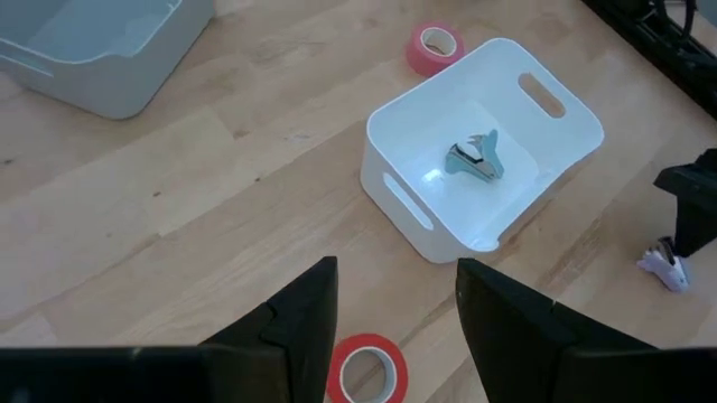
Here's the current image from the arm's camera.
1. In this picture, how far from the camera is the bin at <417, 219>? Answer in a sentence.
The distance from the camera to the bin at <417, 219> comes out to 29.1 cm.
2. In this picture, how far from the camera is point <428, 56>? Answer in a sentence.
The distance from the camera to point <428, 56> comes out to 39.7 cm.
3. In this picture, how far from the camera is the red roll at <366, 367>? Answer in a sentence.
The distance from the camera to the red roll at <366, 367> comes out to 28.8 cm.
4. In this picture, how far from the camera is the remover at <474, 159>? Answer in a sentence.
The distance from the camera to the remover at <474, 159> comes out to 36.0 cm.
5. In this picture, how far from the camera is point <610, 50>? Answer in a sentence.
The distance from the camera to point <610, 50> comes out to 49.9 cm.
